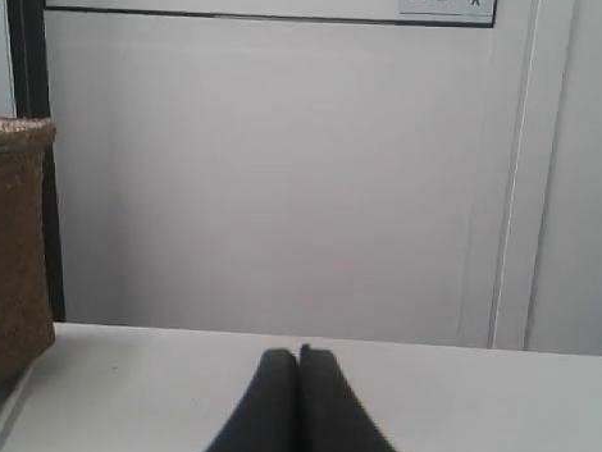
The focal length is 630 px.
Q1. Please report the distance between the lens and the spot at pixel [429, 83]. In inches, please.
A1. Around 42.3 inches.

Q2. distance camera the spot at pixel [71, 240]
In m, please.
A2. Depth: 1.171 metres.

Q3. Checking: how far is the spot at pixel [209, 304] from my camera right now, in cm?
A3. Approximately 119.4 centimetres.

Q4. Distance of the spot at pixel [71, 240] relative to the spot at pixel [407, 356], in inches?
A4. roughly 28.7 inches

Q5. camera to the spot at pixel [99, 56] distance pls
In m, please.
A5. 1.096 metres or so.

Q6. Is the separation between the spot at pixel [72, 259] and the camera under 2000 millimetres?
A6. Yes.

